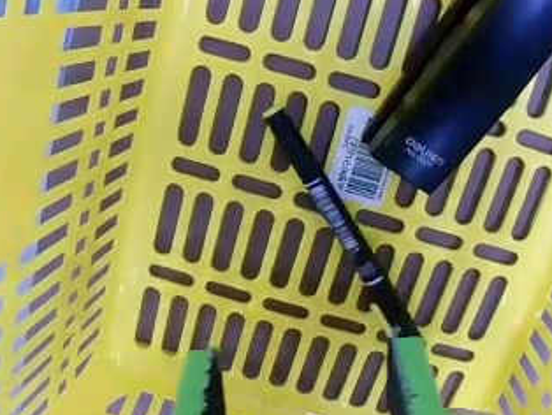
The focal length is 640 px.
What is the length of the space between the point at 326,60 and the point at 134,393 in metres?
0.179

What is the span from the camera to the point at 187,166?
0.895ft

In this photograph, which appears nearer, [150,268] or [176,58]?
[176,58]

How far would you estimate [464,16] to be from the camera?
0.738ft

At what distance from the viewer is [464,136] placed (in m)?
0.214

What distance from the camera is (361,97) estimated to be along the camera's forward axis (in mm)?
255

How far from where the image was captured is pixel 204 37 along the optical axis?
0.253m

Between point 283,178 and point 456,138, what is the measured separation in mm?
82

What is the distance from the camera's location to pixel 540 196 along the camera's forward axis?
26.3 cm

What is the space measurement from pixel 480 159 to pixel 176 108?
13.1 cm

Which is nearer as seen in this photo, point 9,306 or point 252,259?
point 9,306

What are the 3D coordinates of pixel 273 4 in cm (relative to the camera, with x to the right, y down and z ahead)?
(-0.1, -8.1, 24.5)

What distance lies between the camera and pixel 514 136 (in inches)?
9.99

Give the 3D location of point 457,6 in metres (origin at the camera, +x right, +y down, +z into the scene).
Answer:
(0.071, -0.078, 0.232)

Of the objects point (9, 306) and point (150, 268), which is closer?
point (9, 306)

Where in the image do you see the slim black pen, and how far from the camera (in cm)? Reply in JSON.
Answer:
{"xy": [336, 217], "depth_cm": 26.2}

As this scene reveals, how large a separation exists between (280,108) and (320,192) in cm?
3.8

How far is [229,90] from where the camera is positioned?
26.0 cm
